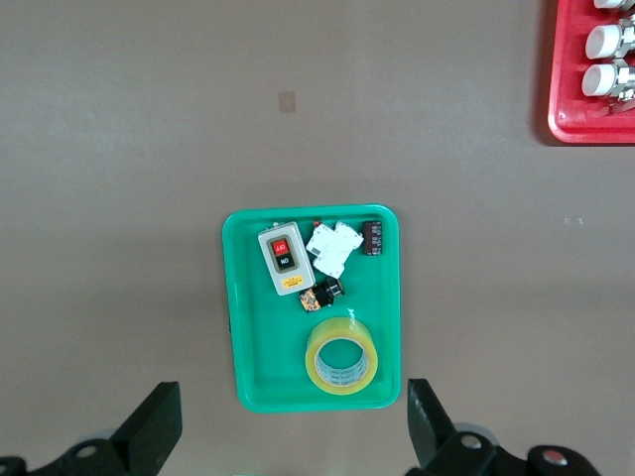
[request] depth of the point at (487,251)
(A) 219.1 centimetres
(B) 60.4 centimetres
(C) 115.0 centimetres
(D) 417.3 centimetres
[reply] B
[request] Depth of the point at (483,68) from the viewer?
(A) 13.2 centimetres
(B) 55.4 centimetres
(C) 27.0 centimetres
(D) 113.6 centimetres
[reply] B
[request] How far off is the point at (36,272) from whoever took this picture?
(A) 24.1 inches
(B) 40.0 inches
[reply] A
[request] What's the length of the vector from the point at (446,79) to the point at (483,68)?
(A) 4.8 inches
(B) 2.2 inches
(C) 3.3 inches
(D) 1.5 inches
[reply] B
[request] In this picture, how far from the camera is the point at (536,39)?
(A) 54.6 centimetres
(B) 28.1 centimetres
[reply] A
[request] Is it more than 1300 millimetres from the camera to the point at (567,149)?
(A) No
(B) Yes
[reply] A
